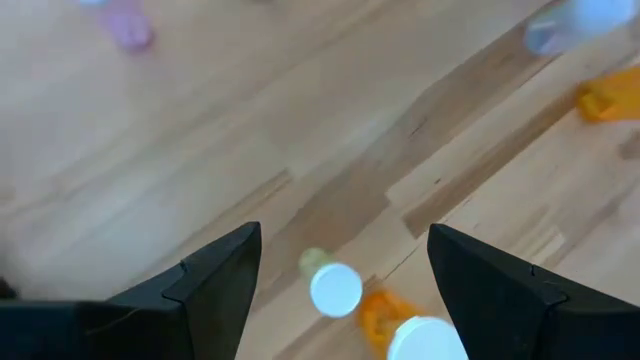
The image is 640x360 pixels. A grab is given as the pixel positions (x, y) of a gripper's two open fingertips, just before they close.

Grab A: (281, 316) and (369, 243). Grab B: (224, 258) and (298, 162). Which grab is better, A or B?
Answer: A

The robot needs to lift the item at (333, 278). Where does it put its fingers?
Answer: [[292, 302], [354, 249]]

